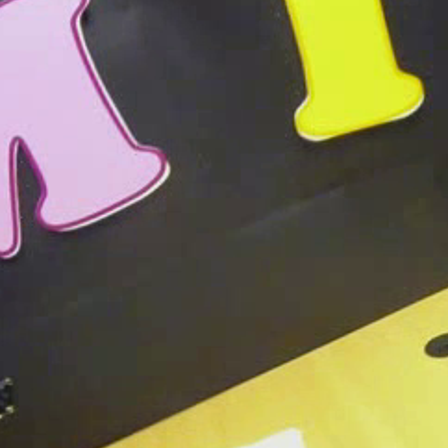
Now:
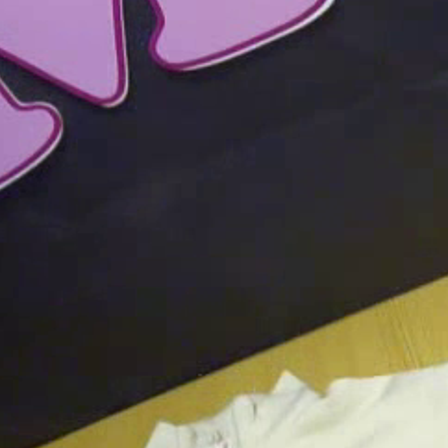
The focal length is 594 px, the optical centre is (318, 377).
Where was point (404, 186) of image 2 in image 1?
[221, 309]
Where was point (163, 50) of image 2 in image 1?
[46, 215]
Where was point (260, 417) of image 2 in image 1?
out of view
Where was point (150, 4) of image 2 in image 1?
[37, 175]
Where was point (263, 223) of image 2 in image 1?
[117, 342]
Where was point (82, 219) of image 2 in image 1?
out of view
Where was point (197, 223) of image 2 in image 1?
[68, 343]
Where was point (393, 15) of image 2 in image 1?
[215, 178]
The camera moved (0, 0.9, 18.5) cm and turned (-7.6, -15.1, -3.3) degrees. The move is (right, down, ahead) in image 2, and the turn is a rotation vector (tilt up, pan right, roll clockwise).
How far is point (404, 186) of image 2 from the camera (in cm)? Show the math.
Match in image 1: (221, 309)
Lens distortion: too large to triangulate
Depth by eye ~ 51.3 cm
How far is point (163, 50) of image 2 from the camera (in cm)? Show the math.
Match in image 1: (46, 215)
Lens distortion: too large to triangulate
Depth by eye ~ 38.6 cm
